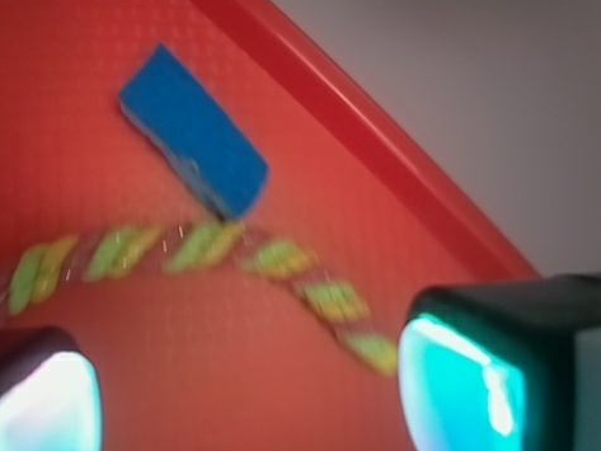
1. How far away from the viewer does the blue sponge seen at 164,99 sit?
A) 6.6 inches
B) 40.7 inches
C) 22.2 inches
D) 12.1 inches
A) 6.6 inches
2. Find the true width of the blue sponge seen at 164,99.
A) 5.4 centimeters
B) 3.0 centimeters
B) 3.0 centimeters
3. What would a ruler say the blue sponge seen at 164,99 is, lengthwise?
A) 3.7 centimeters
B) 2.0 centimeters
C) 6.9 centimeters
C) 6.9 centimeters
